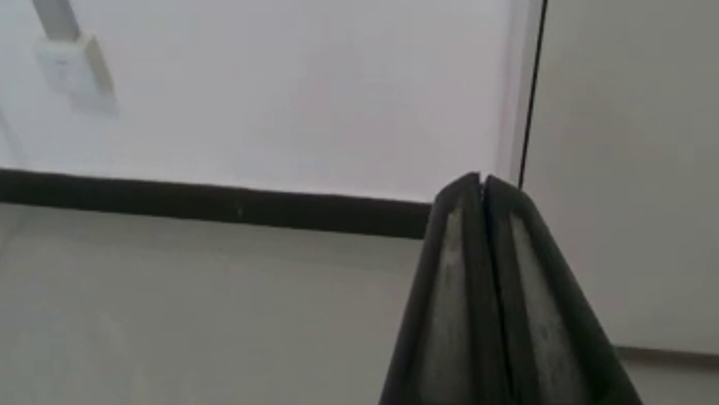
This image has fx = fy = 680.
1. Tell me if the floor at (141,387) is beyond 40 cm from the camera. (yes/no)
Yes.
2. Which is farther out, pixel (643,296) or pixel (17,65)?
pixel (17,65)
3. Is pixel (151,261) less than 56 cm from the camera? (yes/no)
No.
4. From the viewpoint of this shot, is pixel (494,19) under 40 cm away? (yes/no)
No.
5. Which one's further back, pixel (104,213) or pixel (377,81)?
pixel (104,213)
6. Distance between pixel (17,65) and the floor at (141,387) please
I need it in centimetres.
39.1
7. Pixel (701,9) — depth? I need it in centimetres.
38.8
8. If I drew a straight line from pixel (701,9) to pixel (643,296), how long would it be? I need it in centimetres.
27.0
